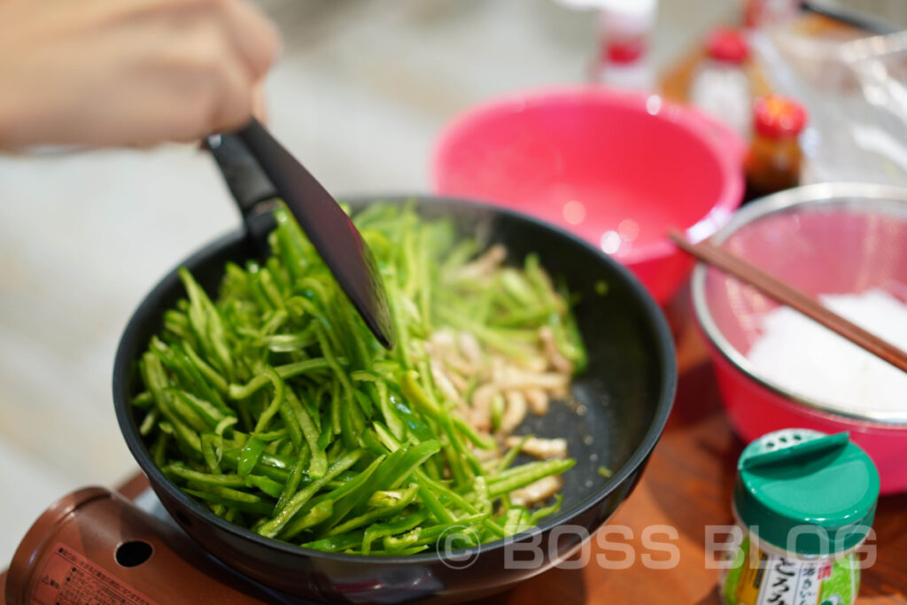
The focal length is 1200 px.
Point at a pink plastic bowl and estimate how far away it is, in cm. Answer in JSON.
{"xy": [600, 172], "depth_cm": 82.8}
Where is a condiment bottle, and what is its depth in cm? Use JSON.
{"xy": [724, 81], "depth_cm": 85.1}
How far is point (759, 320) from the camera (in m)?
0.65
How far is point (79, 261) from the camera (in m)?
1.13
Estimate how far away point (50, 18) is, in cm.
46.7
